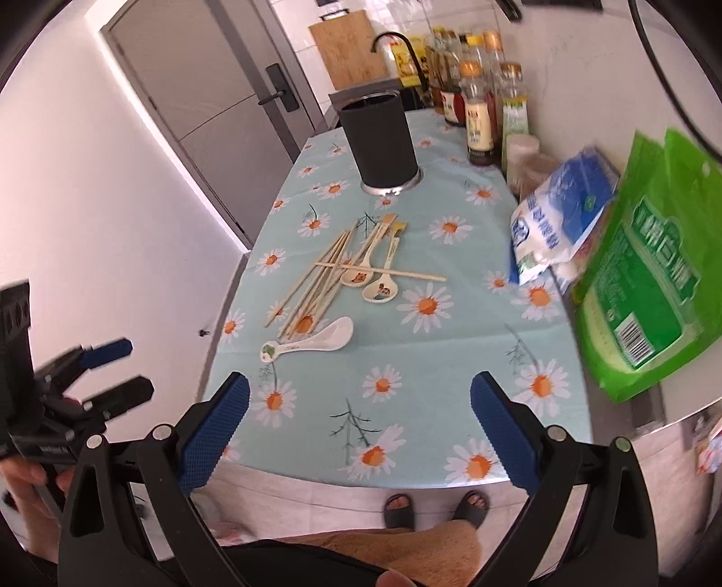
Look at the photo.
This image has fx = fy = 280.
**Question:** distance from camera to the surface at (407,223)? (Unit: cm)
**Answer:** It's 40.5 cm away.

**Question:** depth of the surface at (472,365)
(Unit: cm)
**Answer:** Around 25.9 cm.

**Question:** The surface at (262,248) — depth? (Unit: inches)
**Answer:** The surface at (262,248) sits about 19.2 in away.

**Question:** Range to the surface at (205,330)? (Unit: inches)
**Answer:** Maybe 62.1 in.

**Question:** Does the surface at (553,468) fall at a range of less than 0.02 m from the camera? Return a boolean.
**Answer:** False

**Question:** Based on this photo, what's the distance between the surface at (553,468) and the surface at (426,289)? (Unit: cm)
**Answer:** ~28.7 cm

